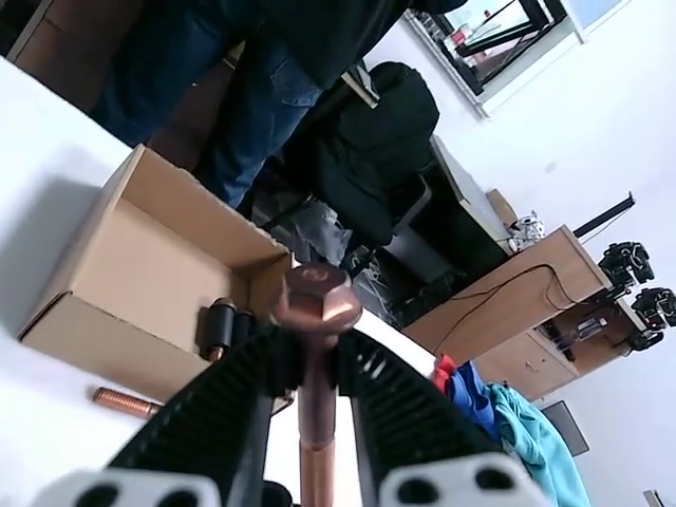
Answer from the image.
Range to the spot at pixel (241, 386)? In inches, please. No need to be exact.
About 4 in from the camera.

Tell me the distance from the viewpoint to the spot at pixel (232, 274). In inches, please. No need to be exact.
Maybe 17 in.

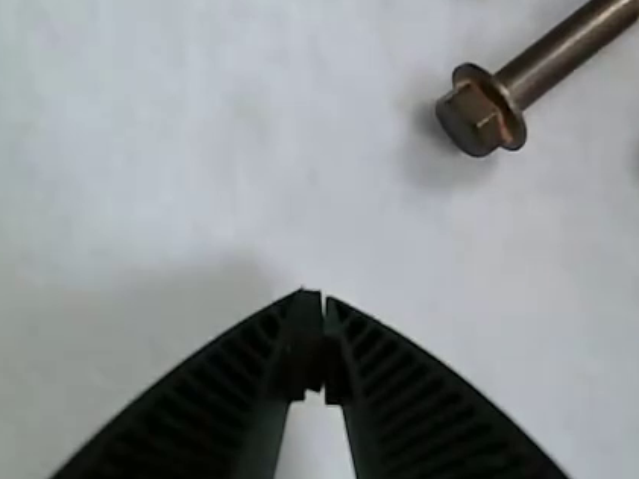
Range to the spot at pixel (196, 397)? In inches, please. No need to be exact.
About 4 in from the camera.

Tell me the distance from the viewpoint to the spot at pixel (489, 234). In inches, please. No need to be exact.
Maybe 6 in.

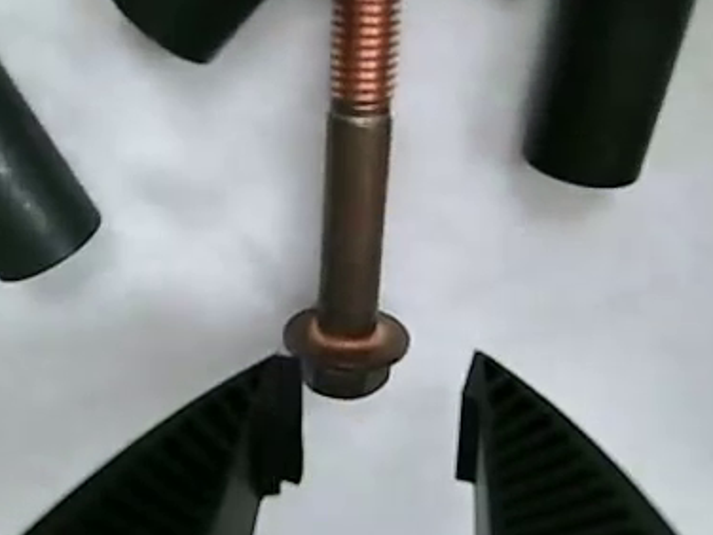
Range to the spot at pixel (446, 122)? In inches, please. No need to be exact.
About 5 in from the camera.

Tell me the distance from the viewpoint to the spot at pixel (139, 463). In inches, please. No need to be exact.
Maybe 4 in.

